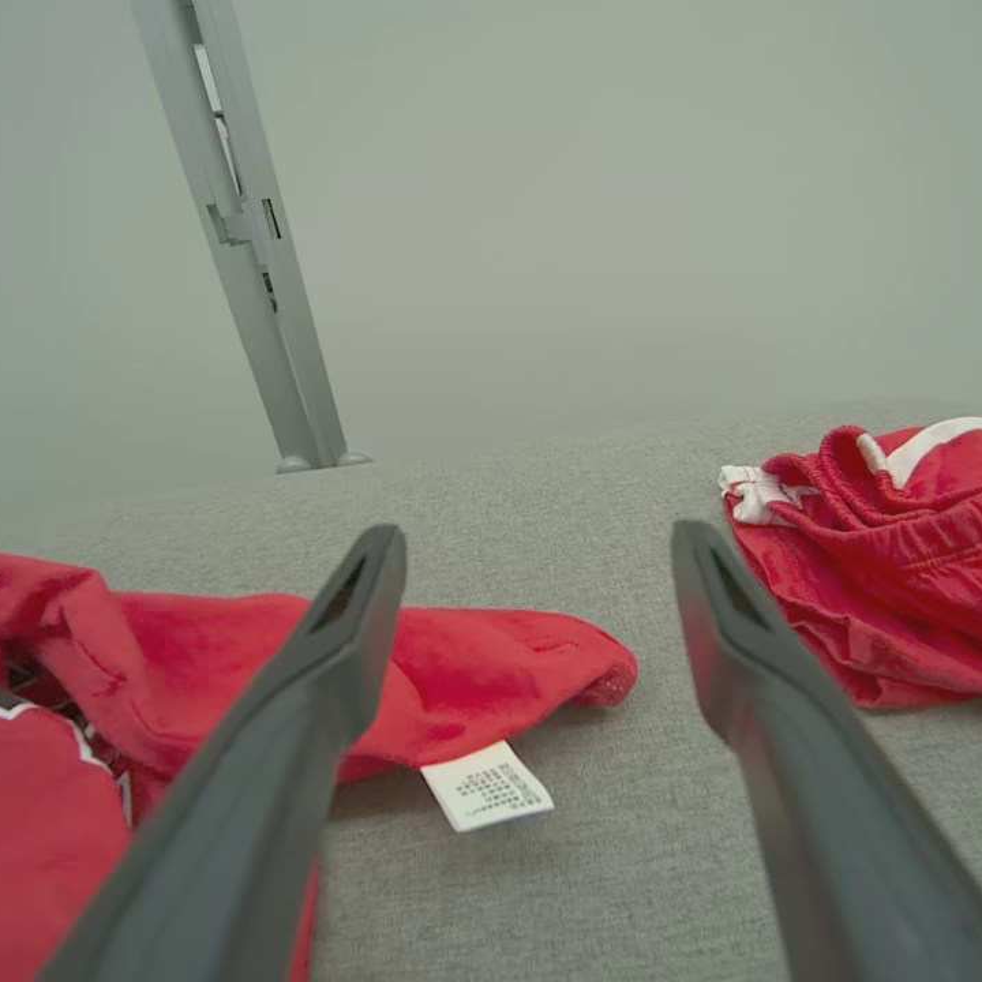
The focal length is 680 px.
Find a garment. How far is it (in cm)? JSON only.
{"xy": [966, 574], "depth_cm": 20.9}
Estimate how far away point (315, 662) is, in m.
0.082
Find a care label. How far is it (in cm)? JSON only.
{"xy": [487, 789], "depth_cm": 17.8}
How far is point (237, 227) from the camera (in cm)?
63.4
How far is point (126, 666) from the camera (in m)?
0.189
